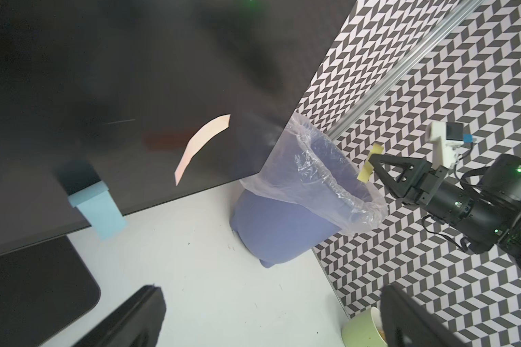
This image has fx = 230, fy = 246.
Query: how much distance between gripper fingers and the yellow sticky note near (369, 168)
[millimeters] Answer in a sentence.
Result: The distance from the fingertips to the yellow sticky note near (369, 168) is 369 millimeters.
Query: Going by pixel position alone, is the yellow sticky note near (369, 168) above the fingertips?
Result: Yes.
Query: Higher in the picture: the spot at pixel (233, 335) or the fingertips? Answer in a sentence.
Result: The fingertips are higher in the picture.
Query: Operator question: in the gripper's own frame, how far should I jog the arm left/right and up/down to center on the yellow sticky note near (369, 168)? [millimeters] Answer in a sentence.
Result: The alignment correction needed for the yellow sticky note near (369, 168) in the end effector's frame is 203 millimeters to the right and 110 millimeters down.
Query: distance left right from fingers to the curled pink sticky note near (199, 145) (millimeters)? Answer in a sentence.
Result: Centering the tool tip on the curled pink sticky note near (199, 145) calls for a sideways translation of 51 millimeters to the left.
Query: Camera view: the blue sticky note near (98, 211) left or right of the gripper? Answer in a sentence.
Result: With the gripper as reference, the blue sticky note near (98, 211) sits to the left.
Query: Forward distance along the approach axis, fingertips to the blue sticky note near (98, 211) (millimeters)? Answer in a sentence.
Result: The gripper's remaining advance to be level with the blue sticky note near (98, 211) is 64 millimeters.
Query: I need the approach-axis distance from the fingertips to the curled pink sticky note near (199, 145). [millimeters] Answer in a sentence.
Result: The axial distance from the jaws to the curled pink sticky note near (199, 145) is 139 millimeters.
